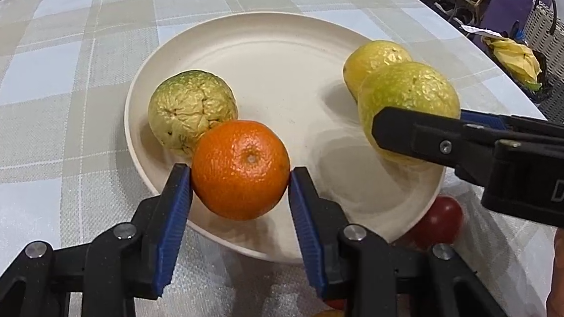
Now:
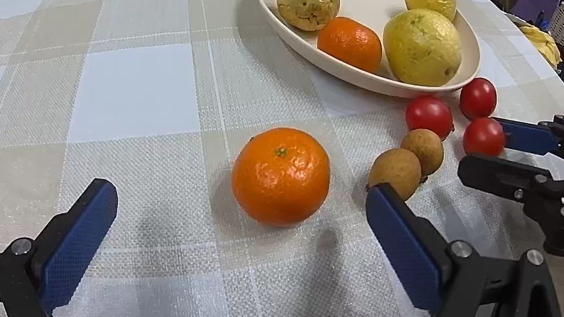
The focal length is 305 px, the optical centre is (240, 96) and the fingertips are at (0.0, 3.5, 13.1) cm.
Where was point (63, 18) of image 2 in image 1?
out of view
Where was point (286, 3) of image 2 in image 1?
[153, 128]
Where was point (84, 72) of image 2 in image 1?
out of view
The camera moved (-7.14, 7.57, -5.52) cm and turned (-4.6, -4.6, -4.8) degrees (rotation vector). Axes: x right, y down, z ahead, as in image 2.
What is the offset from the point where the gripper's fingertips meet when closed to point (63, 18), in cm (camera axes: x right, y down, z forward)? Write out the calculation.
Same point in image 1: out of view, so can't triangulate
Depth: about 26.8 cm
Right of the camera: about -18.2 cm
Down from the camera: about -8.0 cm
Offset = (right, down, depth) - fingertips = (-18.2, -8.0, 26.8) - (0.0, 3.5, 13.1) = (-18.2, -11.5, 13.7) cm
Would the fingertips close on that exact spot? no
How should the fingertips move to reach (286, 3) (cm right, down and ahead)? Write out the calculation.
Same point in image 1: (153, 128)
Lens distortion: small
Without the rotation = (153, 128) rotated by (4.6, 4.6, 4.8) degrees = (178, 97)
Parallax in x = 178 - 286 = -108 px
Pixels from centre = 178 - 240 = -62 px
Depth = (focal length * move right - pixels from centre * move ahead) / parallax = (305 * (-7.14) - (-62) * (-5.52)) / (-108) = (-2177.7 - 342.24) / (-108) = -2519.94 / (-108) = 23.3 cm
Right of the camera: about 3.7 cm
Down from the camera: about -7.4 cm
Offset = (right, down, depth) - fingertips = (3.7, -7.4, 23.3) - (0.0, 3.5, 13.1) = (3.7, -10.9, 10.2) cm
Would the fingertips close on that exact spot? no
